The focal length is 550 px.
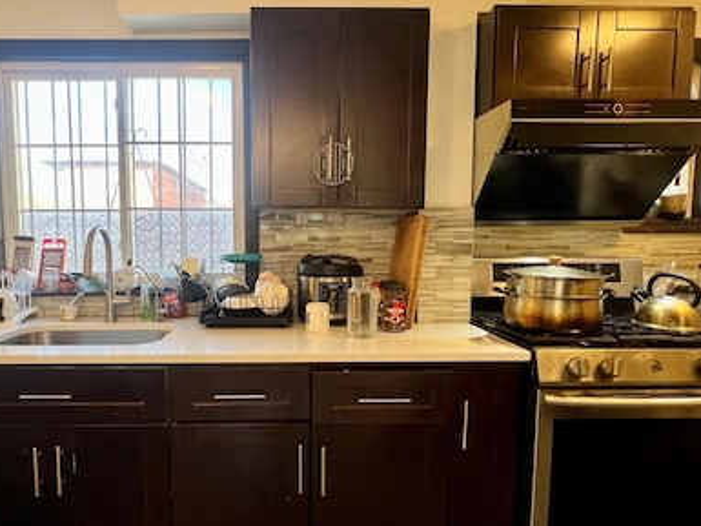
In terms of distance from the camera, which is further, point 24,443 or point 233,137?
point 233,137

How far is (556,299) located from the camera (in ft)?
6.47

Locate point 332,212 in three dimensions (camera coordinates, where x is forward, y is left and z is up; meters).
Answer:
(2.44, 0.09, 0.23)

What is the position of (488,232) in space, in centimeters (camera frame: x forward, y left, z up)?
(261, -63, 14)

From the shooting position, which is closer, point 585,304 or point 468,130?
point 585,304

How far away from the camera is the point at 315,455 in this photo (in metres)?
1.79

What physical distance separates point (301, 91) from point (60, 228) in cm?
133

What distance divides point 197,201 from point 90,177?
516 mm

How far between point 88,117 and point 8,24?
1.64 feet

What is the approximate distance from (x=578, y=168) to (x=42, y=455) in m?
2.26

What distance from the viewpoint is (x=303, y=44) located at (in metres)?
2.11

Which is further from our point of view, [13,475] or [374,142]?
[374,142]

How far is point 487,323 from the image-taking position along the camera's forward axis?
230cm

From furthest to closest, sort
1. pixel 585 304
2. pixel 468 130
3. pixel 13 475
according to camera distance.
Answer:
pixel 468 130, pixel 585 304, pixel 13 475

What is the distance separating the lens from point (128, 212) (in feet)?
8.16

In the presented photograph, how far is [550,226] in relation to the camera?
2.64 m

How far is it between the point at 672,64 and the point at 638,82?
0.47 ft

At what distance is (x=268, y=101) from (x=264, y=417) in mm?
1193

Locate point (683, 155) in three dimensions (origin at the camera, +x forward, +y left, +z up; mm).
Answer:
(2275, -1273, 412)

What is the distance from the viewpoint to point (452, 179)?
2.36 metres

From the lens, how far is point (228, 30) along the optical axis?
2394 millimetres

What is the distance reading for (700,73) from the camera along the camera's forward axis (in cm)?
275

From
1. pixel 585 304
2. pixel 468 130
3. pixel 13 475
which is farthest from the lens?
pixel 468 130
